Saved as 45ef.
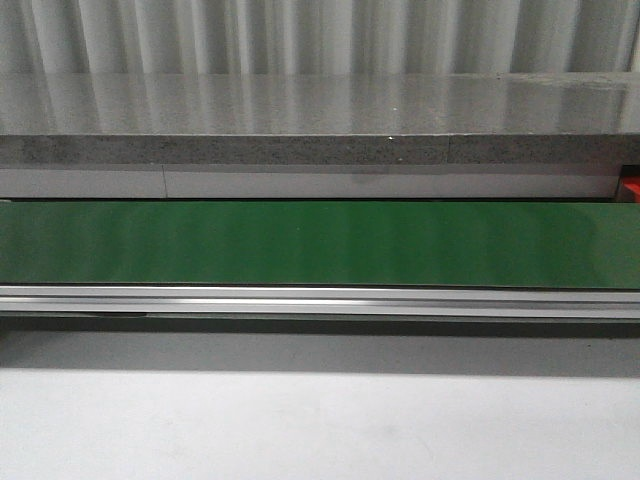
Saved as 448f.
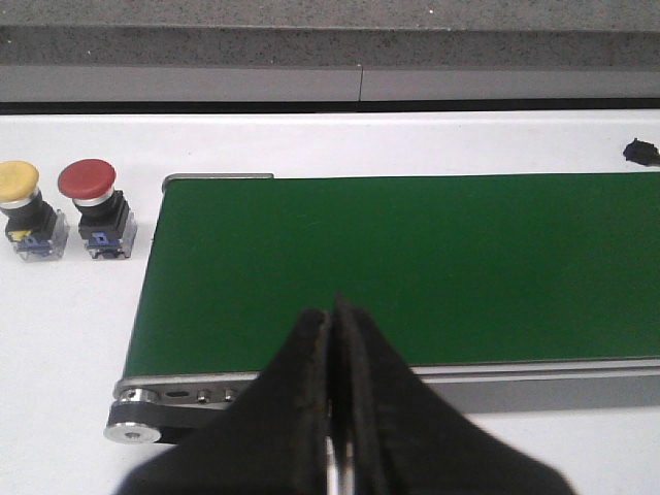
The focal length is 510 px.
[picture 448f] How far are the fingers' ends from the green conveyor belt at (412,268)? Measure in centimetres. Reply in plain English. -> Straight-line range from the fingertips to the green conveyor belt at (412,268): 21.4 centimetres.
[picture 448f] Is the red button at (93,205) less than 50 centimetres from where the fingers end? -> yes
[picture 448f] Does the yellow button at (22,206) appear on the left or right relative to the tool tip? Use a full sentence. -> To reach the yellow button at (22,206), the hand has to go left.
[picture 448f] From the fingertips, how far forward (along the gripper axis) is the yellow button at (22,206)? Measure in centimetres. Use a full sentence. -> In the gripper's forward direction, the gap from the tips to the yellow button at (22,206) measures 24.5 centimetres.
